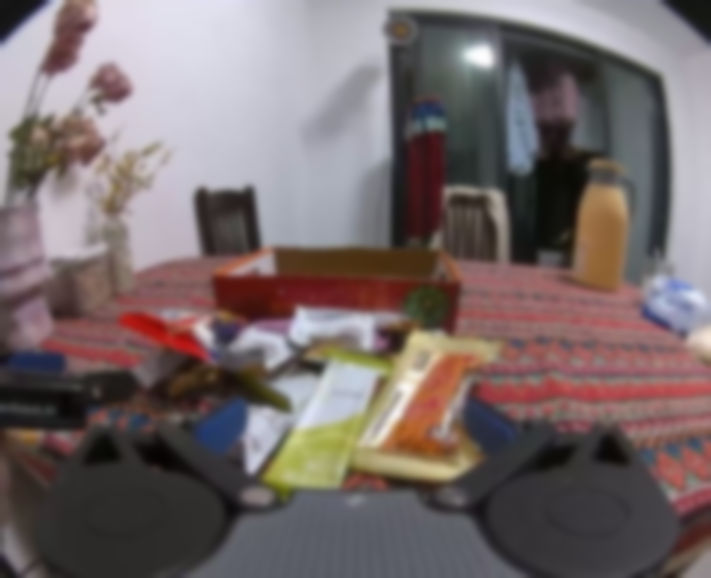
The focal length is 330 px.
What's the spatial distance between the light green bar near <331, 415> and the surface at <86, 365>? 34.0 cm
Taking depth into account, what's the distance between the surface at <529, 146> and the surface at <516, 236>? 120.2 cm
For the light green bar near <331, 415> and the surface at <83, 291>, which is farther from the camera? the surface at <83, 291>
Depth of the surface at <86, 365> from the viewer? 31.3 cm
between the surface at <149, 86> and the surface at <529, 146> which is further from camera the surface at <529, 146>
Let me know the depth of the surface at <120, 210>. 56.4 cm
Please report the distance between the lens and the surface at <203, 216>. 103.1 cm
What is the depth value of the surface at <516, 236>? 322.1 cm
